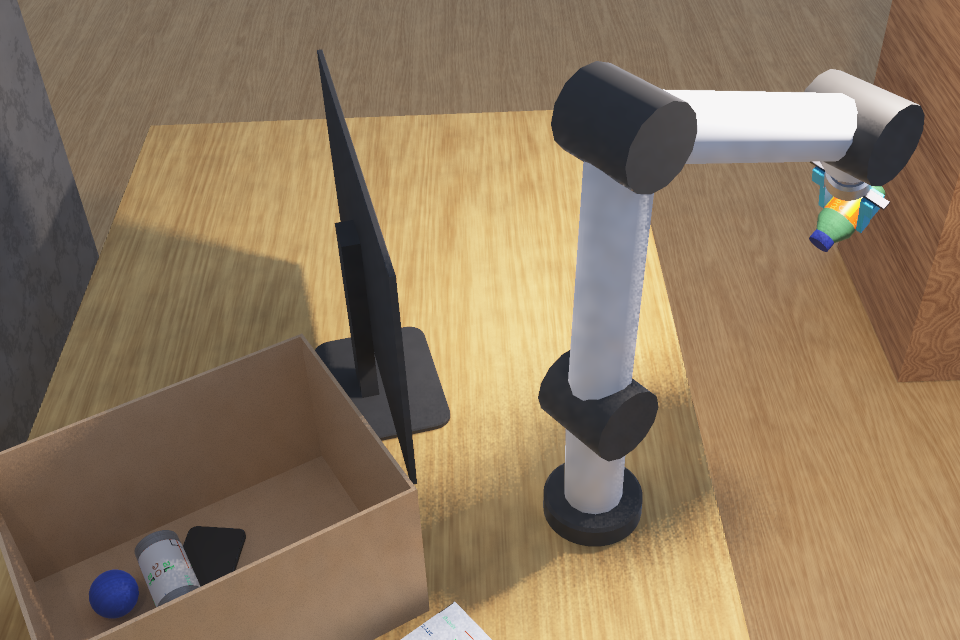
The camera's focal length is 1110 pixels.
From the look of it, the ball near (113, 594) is 1.29 meters from the camera.
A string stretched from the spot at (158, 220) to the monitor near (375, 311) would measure 0.72 meters.
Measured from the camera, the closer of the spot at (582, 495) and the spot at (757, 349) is the spot at (582, 495).
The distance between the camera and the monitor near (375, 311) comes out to 1.41 meters.
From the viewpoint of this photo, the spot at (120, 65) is 3.79 meters away.
